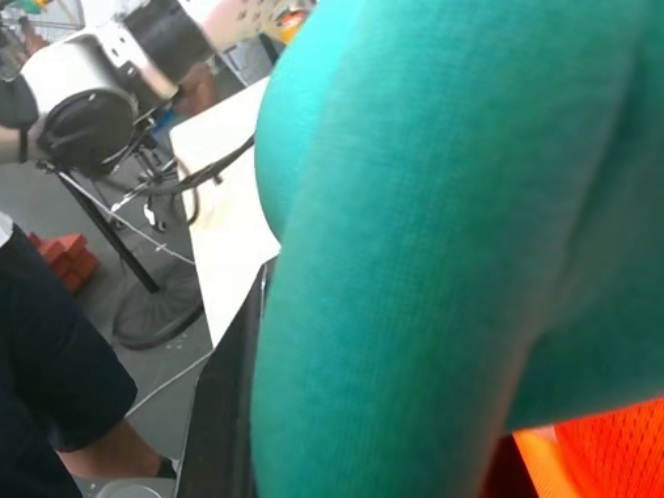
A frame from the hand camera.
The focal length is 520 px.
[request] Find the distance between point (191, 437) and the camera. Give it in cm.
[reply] 6.4
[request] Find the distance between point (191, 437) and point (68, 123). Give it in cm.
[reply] 30.0
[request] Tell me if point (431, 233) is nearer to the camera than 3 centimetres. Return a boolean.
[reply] false
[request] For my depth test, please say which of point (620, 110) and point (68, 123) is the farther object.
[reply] point (68, 123)
